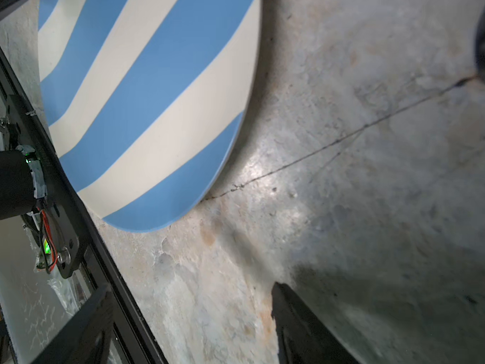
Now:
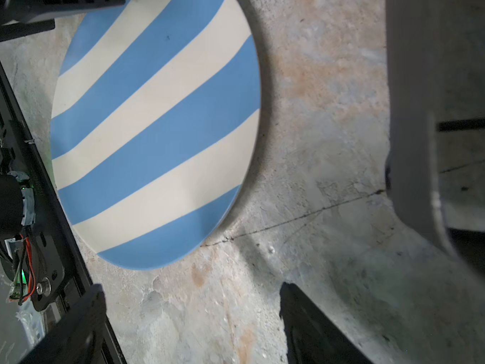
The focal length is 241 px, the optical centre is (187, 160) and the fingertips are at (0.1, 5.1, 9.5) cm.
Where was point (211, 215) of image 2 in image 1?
[211, 160]
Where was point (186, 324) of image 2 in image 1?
[200, 287]
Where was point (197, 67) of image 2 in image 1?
out of view
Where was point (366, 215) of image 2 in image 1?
[438, 124]
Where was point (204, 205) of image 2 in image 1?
[202, 150]
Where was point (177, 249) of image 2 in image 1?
[180, 206]
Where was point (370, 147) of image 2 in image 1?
[445, 11]
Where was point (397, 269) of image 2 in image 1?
out of view
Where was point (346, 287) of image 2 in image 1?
[404, 233]
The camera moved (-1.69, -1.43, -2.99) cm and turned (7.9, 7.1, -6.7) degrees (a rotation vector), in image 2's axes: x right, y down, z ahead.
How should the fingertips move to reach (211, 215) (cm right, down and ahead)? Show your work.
Same point in image 1: (211, 160)
Lens distortion: small
Corrected for the turn = (211, 160) rotated by (-7.9, -7.1, 6.7) degrees = (179, 194)
Shift in x = 179 − 211 = -32 px
Pixels from centre = 179 − 187 = -8 px
Depth = (focal length × move right − pixels from centre × move ahead) ÷ shift = (241 × (-1.69) − (-8) × (-2.99)) ÷ (-32) = (-407.29 − 23.92) ÷ (-32) = -431.21 ÷ (-32) = 13.5 cm
Right of the camera ≈ 1.3 cm
Down from the camera ≈ 2.8 cm
From the fingertips = (right, down, depth) − fingertips = (1.3, 2.8, 13.5) − (0.1, 5.1, 9.5) = (1.2, -2.3, 4.0) cm
Would closing now pinch that exact spot? no
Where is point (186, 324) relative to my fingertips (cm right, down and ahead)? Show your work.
Same point in image 1: (200, 287)
Lens distortion: small
Corrected for the turn = (200, 287) rotated by (-7.9, -7.1, 6.7) degrees = (152, 333)
Shift in x = 152 − 186 = -34 px
Pixels from centre = 152 − 187 = -35 px
Depth = (focal length × move right − pixels from centre × move ahead) ÷ shift = (241 × (-1.69) − (-35) × (-2.99)) ÷ (-34) = (-407.29 − 104.65) ÷ (-34) = -511.94 ÷ (-34) = 15.1 cm
Right of the camera ≈ -0.1 cm
Down from the camera ≈ 9.6 cm
From the fingertips = (right, down, depth) − fingertips = (-0.1, 9.6, 15.1) − (0.1, 5.1, 9.5) = (-0.2, 4.5, 5.6) cm
Would closing now pinch that exact spot? no
